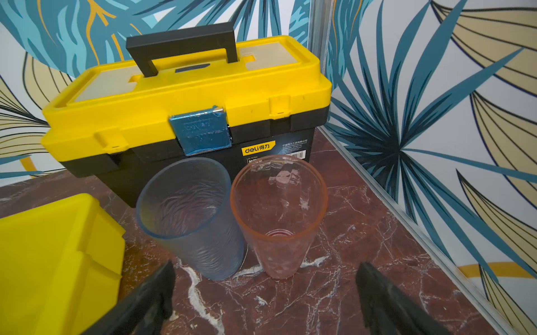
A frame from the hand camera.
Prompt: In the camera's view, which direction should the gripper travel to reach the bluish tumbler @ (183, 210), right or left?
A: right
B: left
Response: B

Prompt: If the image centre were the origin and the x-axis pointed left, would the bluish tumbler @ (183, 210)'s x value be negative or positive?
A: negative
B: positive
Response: B

